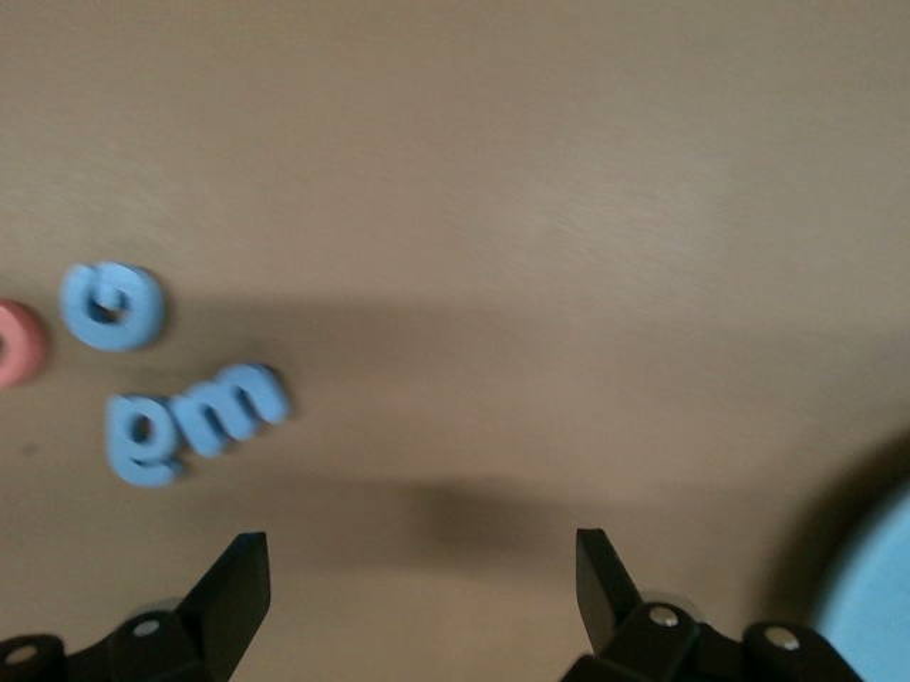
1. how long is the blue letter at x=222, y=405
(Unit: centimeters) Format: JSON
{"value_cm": 3.8}
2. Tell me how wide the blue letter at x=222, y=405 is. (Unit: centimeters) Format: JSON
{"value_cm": 2.4}
